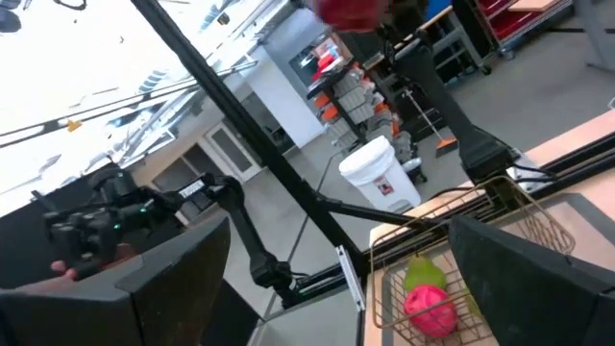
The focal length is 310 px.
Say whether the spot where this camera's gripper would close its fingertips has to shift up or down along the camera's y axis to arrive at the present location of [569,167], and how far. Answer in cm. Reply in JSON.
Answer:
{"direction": "up", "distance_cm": 3.3}

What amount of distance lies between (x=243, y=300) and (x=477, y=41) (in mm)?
3920

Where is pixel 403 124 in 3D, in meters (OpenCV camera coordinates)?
(1.100, -0.587, 3.613)

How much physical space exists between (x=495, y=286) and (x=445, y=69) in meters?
4.473

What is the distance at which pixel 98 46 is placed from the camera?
3.075 meters

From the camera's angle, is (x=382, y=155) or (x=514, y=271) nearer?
(x=514, y=271)

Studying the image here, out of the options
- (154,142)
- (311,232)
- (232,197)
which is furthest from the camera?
(154,142)

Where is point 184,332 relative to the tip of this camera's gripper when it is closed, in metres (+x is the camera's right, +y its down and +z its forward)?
(-0.042, 0.021, -0.033)

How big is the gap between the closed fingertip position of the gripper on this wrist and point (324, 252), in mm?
2796

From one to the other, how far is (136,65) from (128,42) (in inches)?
17.31

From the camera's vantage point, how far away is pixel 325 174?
4.628 meters

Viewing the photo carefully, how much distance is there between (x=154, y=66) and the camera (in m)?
4.005

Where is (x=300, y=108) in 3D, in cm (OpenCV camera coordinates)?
(-14.9, -118.0, 549.6)

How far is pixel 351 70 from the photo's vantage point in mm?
2784

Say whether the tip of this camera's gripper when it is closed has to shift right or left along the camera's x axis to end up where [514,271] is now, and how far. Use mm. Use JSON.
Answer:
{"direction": "right", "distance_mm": 40}

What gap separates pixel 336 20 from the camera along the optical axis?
21.5cm

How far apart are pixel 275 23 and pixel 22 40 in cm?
344.6

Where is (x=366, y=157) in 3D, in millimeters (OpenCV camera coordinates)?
(436, -134, 2345)

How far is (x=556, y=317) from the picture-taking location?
0.213ft

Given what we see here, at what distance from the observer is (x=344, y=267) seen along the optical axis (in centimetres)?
73.0

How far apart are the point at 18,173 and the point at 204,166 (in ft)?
7.383

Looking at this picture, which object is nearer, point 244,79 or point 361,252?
point 361,252

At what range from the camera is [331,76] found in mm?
2557

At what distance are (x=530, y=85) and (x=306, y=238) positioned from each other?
2.611 m

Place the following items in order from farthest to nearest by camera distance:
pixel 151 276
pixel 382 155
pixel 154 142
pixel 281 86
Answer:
pixel 281 86, pixel 154 142, pixel 382 155, pixel 151 276

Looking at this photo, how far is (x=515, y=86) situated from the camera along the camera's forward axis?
2.997 m
